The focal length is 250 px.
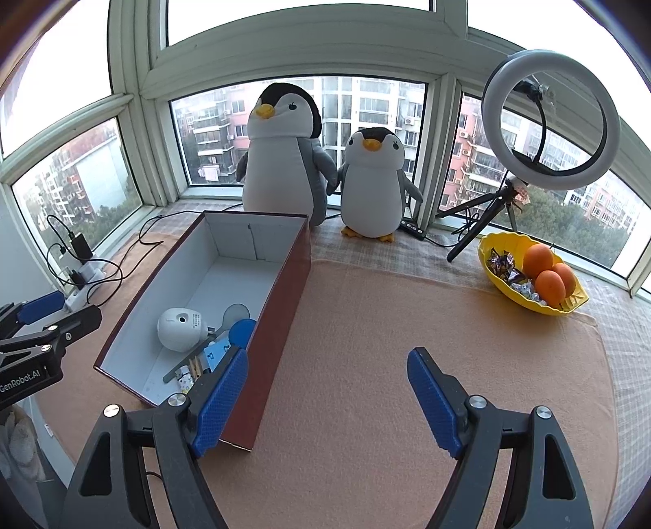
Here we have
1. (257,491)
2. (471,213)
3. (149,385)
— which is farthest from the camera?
(471,213)

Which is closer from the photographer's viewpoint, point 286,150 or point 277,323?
point 277,323

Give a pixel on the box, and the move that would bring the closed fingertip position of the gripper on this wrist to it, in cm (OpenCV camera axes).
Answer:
(285, 298), offset (-5.2, -1.8, 18.0)

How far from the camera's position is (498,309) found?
367mm

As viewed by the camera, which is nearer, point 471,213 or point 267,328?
point 267,328

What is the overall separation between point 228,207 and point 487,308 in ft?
2.045

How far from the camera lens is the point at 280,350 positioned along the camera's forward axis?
1.033 feet

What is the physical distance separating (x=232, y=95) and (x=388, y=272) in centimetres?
53.3

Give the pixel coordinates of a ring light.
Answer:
[551,121]

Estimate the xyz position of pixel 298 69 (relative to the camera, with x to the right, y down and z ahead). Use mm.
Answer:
(-54, -409, 352)

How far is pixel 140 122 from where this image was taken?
0.426m

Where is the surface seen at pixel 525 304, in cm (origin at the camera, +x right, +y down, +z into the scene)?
(33.6, 3.7, 32.5)

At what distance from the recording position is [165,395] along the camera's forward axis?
0.873 feet

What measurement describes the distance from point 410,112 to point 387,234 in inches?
10.26

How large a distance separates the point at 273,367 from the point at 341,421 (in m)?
0.106

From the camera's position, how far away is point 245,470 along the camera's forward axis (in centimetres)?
21.5

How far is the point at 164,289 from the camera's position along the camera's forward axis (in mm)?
312

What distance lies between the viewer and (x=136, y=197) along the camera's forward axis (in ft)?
1.840

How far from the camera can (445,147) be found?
0.388m
